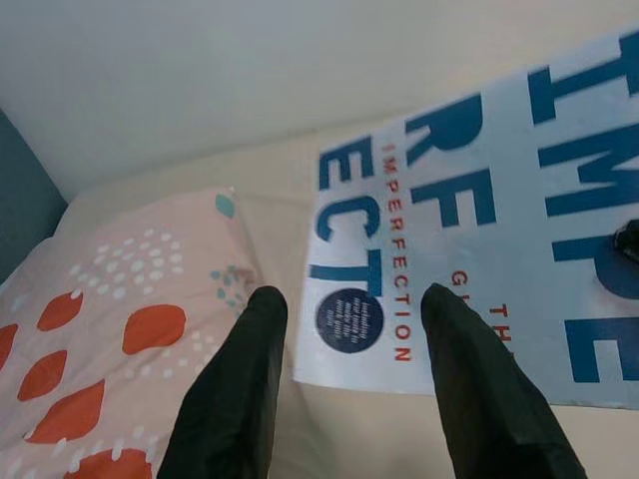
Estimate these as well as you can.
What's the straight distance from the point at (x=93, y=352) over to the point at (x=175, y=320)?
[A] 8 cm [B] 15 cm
[A] 8 cm
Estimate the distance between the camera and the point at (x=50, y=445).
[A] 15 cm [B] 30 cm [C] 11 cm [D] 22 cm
[B] 30 cm
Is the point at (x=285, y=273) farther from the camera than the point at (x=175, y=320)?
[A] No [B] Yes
[B] Yes
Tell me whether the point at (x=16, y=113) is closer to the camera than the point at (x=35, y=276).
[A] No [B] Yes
[A] No
